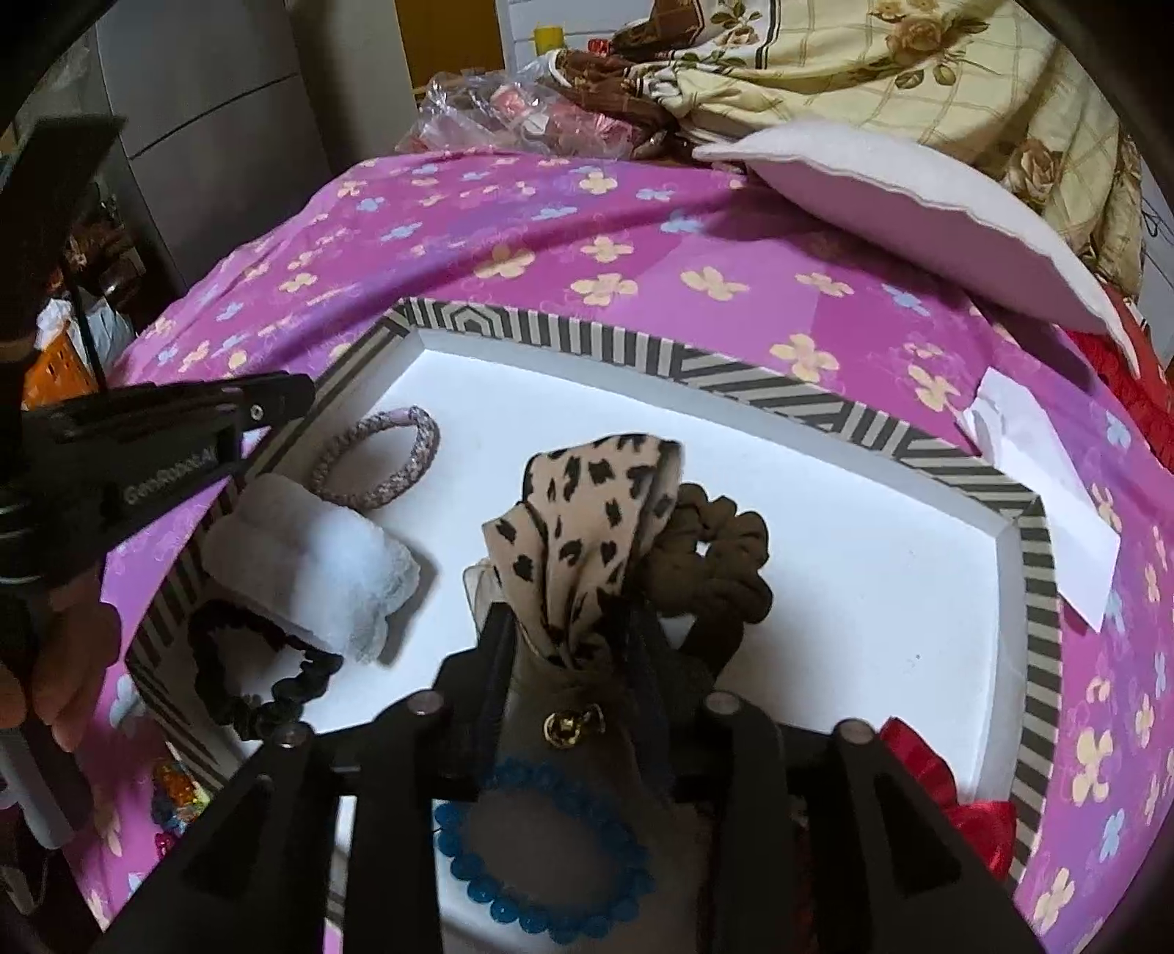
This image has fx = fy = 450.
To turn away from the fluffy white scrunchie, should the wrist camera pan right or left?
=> Right.
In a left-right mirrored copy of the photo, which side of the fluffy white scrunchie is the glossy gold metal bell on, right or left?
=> Left.
